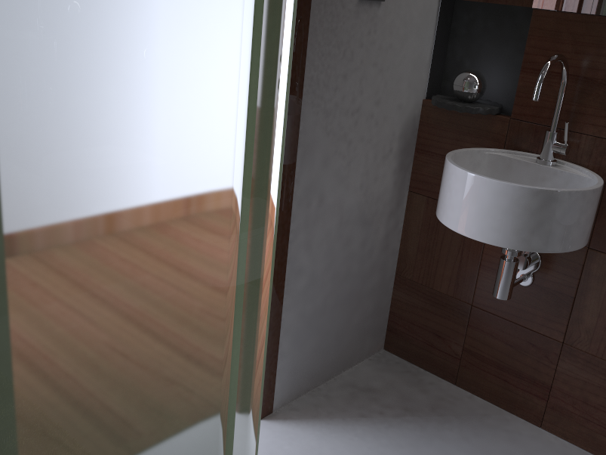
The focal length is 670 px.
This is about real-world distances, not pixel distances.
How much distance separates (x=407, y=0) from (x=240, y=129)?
5.13 ft

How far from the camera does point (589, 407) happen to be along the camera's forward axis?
2048 mm

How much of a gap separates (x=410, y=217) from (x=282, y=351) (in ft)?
2.21

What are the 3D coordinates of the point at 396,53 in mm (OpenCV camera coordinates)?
(283, -527, 2033)

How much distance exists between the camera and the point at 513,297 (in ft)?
7.03

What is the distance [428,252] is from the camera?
2.33 meters

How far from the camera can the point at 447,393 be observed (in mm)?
2314

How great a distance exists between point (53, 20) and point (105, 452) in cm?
37

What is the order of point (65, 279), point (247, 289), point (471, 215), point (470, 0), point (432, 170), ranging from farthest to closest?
1. point (432, 170)
2. point (470, 0)
3. point (471, 215)
4. point (247, 289)
5. point (65, 279)

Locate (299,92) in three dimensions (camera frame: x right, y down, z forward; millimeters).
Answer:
(-8, -353, 1758)

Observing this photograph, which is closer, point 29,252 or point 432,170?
point 29,252

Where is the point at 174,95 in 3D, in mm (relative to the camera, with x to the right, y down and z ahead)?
(-102, -104, 530)

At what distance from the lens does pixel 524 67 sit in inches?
77.7

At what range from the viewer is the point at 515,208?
1.66m

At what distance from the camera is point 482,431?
6.97 feet

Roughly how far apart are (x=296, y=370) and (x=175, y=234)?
5.38 feet

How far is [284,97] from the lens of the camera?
626mm

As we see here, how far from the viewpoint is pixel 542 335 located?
2.10 meters

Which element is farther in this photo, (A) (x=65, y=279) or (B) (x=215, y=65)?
(B) (x=215, y=65)

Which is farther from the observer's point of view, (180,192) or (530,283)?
(530,283)

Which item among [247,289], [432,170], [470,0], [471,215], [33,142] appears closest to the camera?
[33,142]

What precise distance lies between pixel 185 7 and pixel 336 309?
177cm

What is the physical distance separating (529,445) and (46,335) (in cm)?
191
